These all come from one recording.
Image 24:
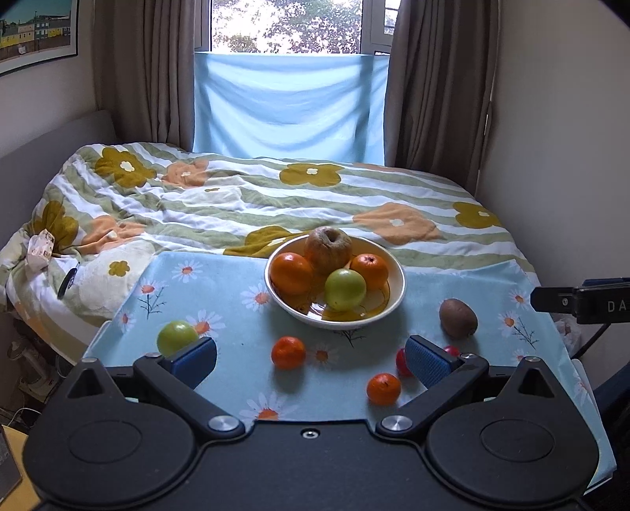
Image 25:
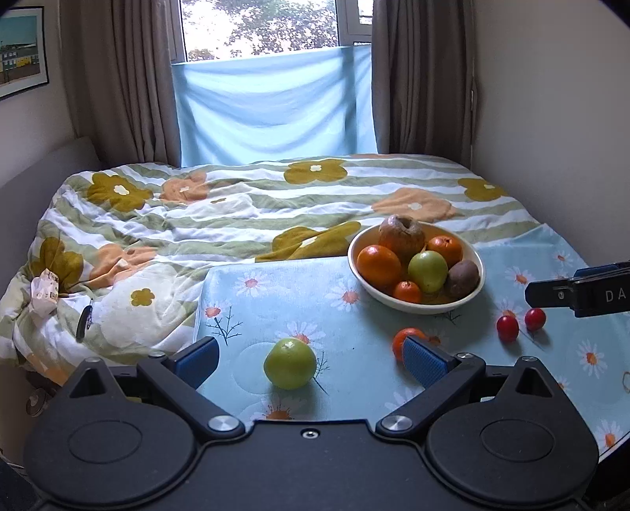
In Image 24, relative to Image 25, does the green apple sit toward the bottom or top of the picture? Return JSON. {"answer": "top"}
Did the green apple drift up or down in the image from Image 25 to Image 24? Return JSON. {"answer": "up"}
